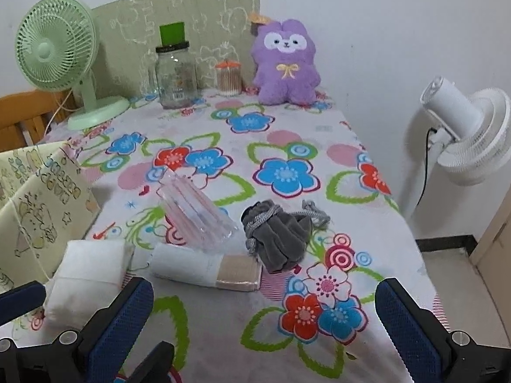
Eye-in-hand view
**Question:** If a reach ended at the purple plush instead of the white floor fan near 470,132, which way must the arm go to fix it, right or left?
**Answer:** Right

**Question:** If you average the pixel positions of the green desk fan near 56,49 and the grey drawstring pouch, is the result to the left or right of the green desk fan near 56,49?
**Answer:** Right

**Question:** Cutting a taut straight cable from the camera to each object, which object, the grey drawstring pouch or the purple plush, gets the shorter cable?
**Answer:** The grey drawstring pouch

**Question:** If the arm picks up objects in order from the right of the image to the left, which does it grab first, the purple plush or the white floor fan near 470,132?
**Answer:** The white floor fan

**Question:** If the green desk fan near 56,49 were nudged slightly to the left in the image, would the gap between it and the grey drawstring pouch in the photo shrink?
**Answer:** No

**Question:** After a quarter turn clockwise of the image, which of the purple plush or the grey drawstring pouch lies closer to the left edge?
**Answer:** The grey drawstring pouch

